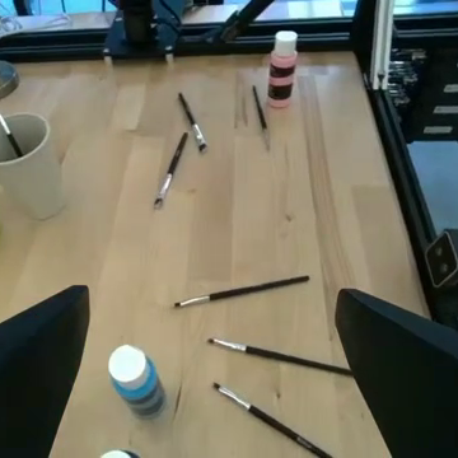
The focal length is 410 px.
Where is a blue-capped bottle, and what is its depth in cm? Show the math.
Position in the image: (134, 374)
Endpoints: (116, 390), (156, 374)
Apparent span = sqrt((156 - 116)^2 + (390 - 374)^2) = 43 px
Actual span ≈ 3.1 cm
Depth = focal length * actual span / apparent span = 410 * 3.1 / 43 = 29.6 cm
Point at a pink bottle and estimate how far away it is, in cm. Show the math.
Position in the image: (284, 55)
Endpoints: (278, 107), (286, 30)
Apparent span = sqrt((286 - 278)^2 + (107 - 30)^2) = 77 px
Actual span ≈ 10.2 cm
Depth = focal length * actual span / apparent span = 410 * 10.2 / 77 = 54.3 cm
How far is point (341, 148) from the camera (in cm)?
53.5
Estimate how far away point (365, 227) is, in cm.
45.9
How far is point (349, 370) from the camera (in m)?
0.364
